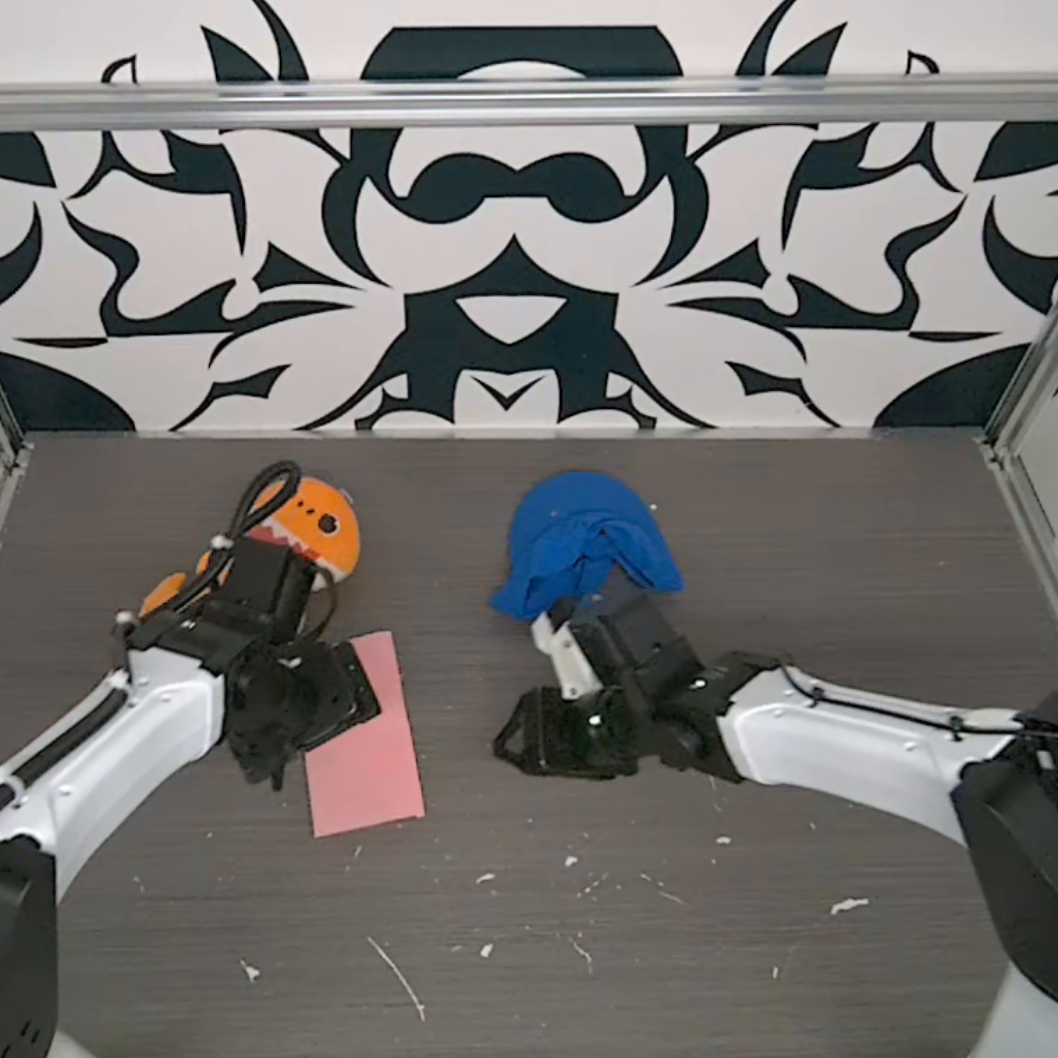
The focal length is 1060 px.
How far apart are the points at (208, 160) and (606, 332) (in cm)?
45.8
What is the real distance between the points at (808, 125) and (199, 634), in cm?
75.1
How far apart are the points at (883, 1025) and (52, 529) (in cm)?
95.4
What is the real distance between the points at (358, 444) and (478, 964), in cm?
63.4
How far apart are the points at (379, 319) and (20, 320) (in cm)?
39.3
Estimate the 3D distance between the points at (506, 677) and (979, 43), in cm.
71.9
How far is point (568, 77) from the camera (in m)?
0.961
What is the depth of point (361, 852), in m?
0.919
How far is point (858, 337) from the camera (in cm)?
119.3
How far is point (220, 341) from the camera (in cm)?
119.3
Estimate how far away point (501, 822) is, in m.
0.934
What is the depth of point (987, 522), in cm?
121.4
